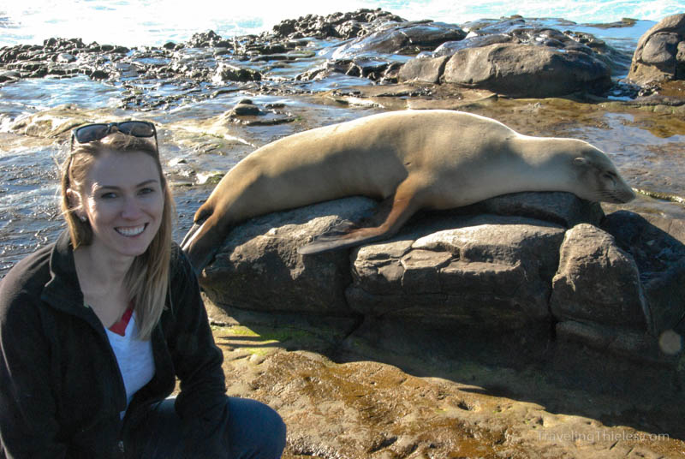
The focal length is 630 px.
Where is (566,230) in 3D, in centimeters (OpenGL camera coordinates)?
(135, -1, -378)

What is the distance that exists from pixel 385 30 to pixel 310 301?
53.6 ft

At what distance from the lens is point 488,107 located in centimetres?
1037

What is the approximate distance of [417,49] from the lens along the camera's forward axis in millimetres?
17469

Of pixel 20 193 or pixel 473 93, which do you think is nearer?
pixel 20 193

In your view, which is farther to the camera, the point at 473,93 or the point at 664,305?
the point at 473,93

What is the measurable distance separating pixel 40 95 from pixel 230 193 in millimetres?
10220

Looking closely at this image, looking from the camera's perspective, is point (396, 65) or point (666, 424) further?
point (396, 65)

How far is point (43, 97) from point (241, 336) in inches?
432

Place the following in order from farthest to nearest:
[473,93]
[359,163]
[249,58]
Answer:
1. [249,58]
2. [473,93]
3. [359,163]

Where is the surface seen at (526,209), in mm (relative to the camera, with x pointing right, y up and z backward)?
(1255, 137, -4273)

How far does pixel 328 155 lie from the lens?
4.84m

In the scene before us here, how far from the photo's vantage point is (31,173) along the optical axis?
752 centimetres

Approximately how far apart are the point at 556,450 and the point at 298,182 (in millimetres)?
2768

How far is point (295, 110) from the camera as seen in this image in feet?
33.9

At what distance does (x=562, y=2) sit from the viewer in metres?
39.8

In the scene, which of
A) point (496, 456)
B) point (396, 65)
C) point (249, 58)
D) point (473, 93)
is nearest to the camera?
point (496, 456)

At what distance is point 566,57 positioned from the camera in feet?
37.2

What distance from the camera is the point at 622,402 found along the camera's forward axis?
3.30m

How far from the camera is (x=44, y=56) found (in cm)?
2027

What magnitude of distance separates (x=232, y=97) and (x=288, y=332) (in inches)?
348

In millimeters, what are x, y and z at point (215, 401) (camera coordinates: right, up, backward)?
(-463, -626, -2279)

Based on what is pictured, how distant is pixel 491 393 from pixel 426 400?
40cm
